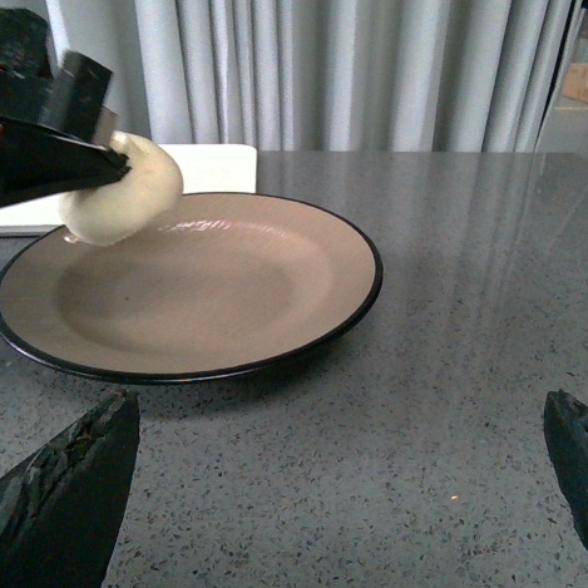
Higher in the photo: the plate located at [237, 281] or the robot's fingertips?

The plate located at [237, 281]

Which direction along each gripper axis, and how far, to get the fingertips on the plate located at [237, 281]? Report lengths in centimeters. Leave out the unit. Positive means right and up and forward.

(-4.4, -9.4, 22.4)

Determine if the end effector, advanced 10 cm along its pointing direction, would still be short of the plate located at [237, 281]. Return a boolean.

True

